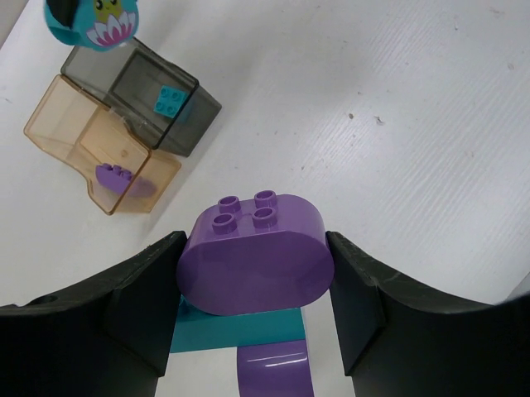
**Question:** Does the purple studded brick at (257, 256) measure wider than 0.024 m across?
**Answer:** Yep.

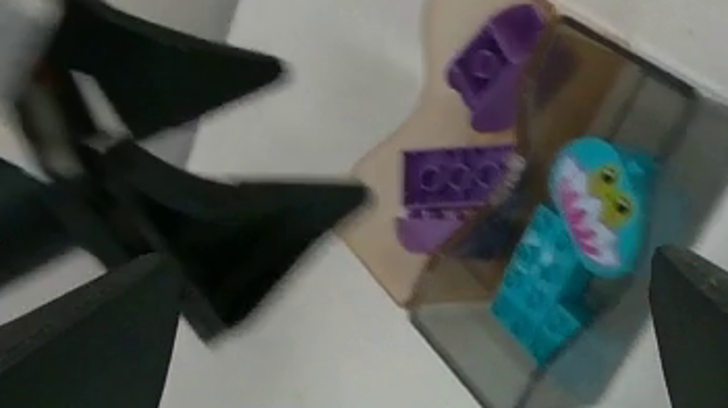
**Question:** Does the purple brick at (440, 177) measure wider than 0.047 m across?
**Answer:** Nope.

